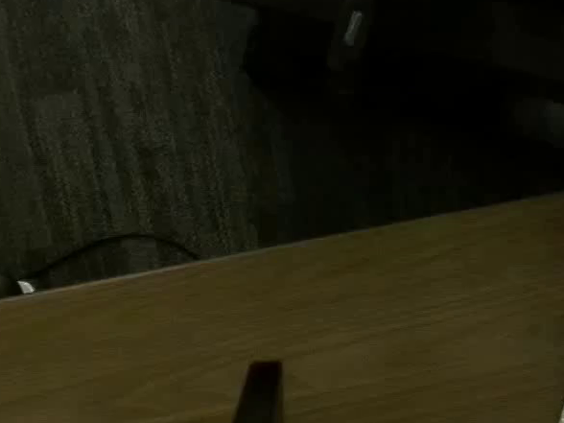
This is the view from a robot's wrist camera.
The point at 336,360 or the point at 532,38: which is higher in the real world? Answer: point at 532,38
